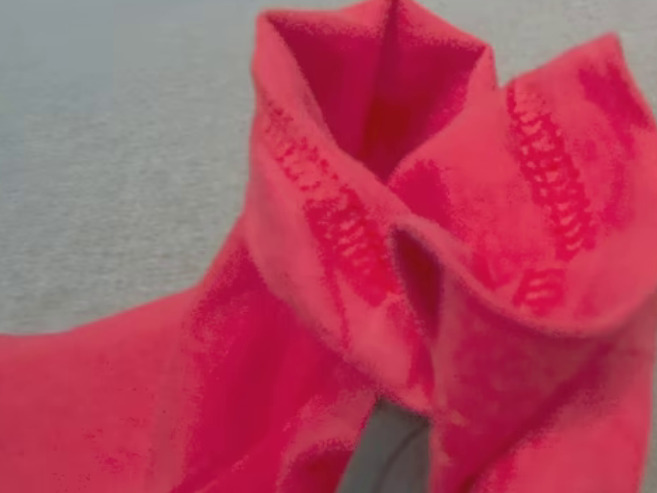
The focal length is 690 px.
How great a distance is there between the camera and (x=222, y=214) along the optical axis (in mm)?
223

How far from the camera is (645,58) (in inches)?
8.61

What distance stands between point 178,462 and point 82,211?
12.4cm

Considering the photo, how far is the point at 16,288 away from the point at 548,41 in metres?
0.191

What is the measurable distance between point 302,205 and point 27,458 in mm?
107

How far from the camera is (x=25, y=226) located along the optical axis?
0.248m

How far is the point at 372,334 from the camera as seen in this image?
0.267 ft

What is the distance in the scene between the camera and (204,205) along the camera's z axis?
0.747 ft

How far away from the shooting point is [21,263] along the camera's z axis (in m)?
0.234

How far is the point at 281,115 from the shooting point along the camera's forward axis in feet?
0.326

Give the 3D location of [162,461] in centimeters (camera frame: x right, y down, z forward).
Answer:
(-3.3, 4.2, 14.7)

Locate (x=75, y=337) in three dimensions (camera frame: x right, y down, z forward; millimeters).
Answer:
(-59, 21, 179)

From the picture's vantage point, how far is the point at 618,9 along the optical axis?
0.245m

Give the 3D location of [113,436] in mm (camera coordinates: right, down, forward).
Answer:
(-45, 40, 160)

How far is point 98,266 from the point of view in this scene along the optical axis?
22.2 centimetres
